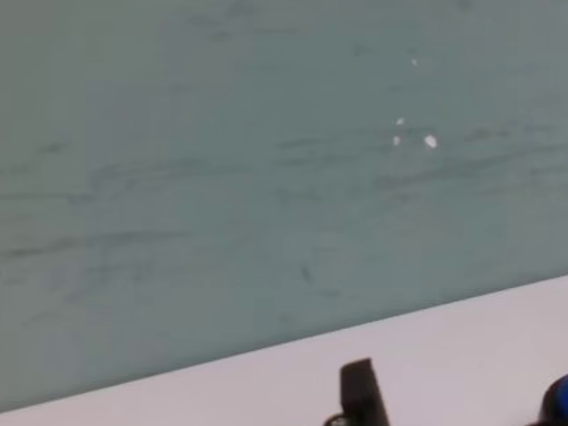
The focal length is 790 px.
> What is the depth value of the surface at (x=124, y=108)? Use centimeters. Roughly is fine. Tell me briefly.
It's roughly 51 cm from the lens.
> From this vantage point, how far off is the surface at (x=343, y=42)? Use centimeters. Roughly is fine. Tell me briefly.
Somewhere near 53 cm.
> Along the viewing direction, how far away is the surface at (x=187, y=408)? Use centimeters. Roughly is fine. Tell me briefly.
Roughly 49 cm.
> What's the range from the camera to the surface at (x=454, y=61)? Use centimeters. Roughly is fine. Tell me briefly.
55 cm or so.
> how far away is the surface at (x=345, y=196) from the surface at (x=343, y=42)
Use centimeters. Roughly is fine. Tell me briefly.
Just about 11 cm.
